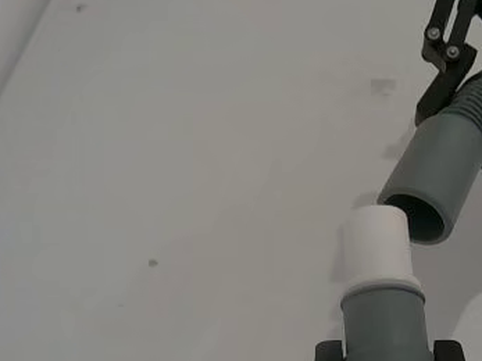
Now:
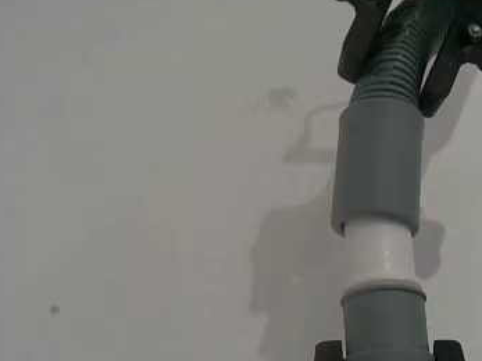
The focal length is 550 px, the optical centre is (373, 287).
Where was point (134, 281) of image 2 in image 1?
[231, 256]
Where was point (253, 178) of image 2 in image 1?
[348, 169]
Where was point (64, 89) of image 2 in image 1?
[179, 80]
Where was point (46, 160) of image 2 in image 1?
[159, 143]
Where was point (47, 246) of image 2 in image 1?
[154, 220]
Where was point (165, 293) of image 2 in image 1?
[260, 270]
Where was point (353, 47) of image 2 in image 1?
moved
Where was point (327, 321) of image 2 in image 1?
hidden
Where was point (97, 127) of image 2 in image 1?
[207, 115]
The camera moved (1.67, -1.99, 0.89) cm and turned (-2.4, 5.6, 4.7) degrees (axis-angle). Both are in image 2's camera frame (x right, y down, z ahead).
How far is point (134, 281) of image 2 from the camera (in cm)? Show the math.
Same point in image 1: (231, 256)
Lens distortion: small
Corrected for the turn = (231, 256) rotated by (2.4, -5.6, -4.7) degrees = (168, 246)
Parallax in y = 246 − 281 = -35 px
Pixels from centre = 246 − 287 = -41 px
Depth = (focal length × move down − pixels from centre × move ahead) / parallax = (550 × (-1.99) − (-41) × 0.89) / (-35) = (-1094.5 − (-36.49)) / (-35) = -1058.01 / (-35) = 30.2 cm
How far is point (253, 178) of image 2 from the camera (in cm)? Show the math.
Same point in image 1: (348, 169)
Lens distortion: small
Corrected for the turn = (348, 169) rotated by (2.4, -5.6, -4.7) degrees = (282, 148)
Parallax in y = 148 − 178 = -30 px
Pixels from centre = 148 − 287 = -139 px
Depth = (focal length × move down − pixels from centre × move ahead) / parallax = (550 × (-1.99) − (-139) × 0.89) / (-30) = (-1094.5 − (-123.71)) / (-30) = -970.79 / (-30) = 32.4 cm
